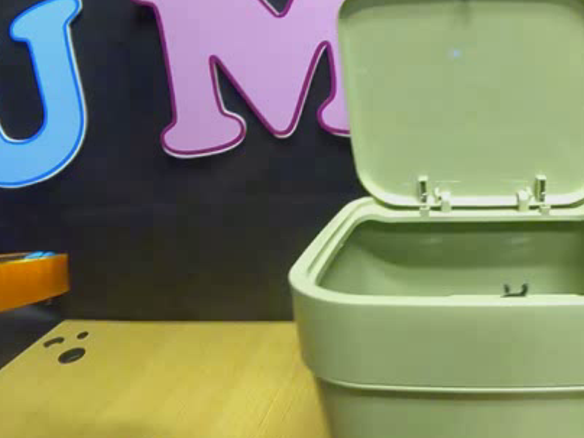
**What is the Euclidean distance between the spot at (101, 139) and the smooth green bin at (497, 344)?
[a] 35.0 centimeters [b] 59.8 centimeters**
b

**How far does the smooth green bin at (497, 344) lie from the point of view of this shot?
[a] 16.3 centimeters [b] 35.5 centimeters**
a

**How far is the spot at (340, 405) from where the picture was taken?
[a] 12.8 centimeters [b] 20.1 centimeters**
b

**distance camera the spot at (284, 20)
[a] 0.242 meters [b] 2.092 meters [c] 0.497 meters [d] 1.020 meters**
c

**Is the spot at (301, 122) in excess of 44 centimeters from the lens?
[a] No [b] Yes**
b

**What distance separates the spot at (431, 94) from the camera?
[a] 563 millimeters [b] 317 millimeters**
b

